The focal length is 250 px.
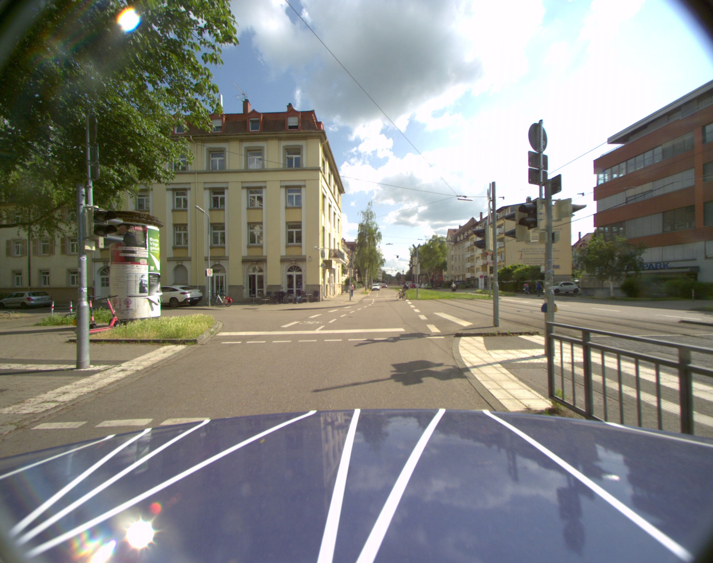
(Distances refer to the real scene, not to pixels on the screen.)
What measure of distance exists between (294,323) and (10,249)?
3621 cm

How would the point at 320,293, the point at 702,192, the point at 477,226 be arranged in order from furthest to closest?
the point at 477,226
the point at 702,192
the point at 320,293

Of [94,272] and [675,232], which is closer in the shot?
[94,272]

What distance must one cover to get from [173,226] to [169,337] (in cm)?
2134

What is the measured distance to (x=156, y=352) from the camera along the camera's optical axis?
21.2 feet

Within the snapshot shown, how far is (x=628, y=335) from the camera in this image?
25.1ft

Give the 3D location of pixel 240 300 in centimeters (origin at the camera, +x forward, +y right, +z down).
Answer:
(2296, -1082, 148)

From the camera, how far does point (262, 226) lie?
23.3 meters

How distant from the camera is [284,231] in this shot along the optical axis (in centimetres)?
2290

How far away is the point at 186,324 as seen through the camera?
28.1ft

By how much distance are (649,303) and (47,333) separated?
34763mm

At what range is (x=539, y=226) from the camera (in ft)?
15.7

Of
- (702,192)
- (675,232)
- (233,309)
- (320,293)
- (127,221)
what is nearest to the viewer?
(127,221)

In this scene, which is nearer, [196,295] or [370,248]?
[196,295]

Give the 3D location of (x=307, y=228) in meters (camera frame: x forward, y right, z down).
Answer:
(22.70, -4.54, -5.06)

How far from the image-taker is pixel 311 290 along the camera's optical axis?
22.7 m

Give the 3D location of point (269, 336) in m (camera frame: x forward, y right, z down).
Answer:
(8.36, -2.95, 1.74)

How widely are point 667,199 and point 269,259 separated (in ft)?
155

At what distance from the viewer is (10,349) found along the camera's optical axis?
6477 millimetres

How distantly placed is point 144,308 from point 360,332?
8006 millimetres

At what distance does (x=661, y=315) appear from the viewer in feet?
40.6

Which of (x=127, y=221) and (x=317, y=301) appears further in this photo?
(x=317, y=301)

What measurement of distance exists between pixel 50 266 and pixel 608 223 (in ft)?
229
